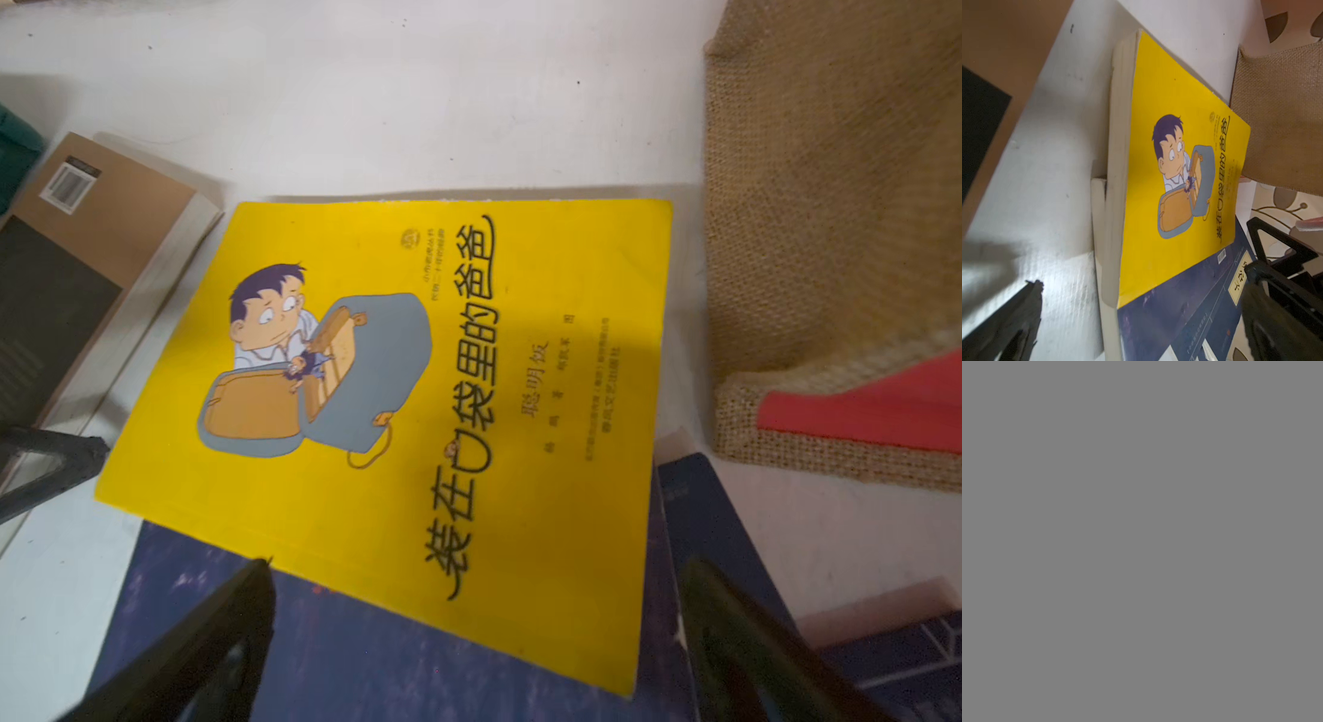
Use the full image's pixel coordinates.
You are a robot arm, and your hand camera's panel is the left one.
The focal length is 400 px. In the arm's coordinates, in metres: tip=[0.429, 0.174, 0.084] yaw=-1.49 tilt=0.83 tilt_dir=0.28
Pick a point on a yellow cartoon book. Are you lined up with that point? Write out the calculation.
Yellow cartoon book: at (444, 386)
Spot straight below the gripper: (491, 566)
Gap right in the image ≈ -0.018 m
Gap up in the image ≈ 0.056 m
Image right, in the arm's axes = (cos(yaw), sin(yaw)) = (cos(-1.49), sin(-1.49)) = (0.081, -0.997)
Image up, in the arm's axes = (-sin(yaw), cos(yaw)) = (0.997, 0.081)
Move = gap right × image right + gap up × image up = -0.018 × (0.081, -0.997) + 0.056 × (0.997, 0.081) = (0.054, 0.022) m
Target = tip + move = (0.429, 0.174) + (0.054, 0.022) = (0.483, 0.196) m
Distance to move = √(0.054² + 0.022²) = 0.058 m
Lined up (within 0.02 m)? 0.058 ≥ 0.02, so no
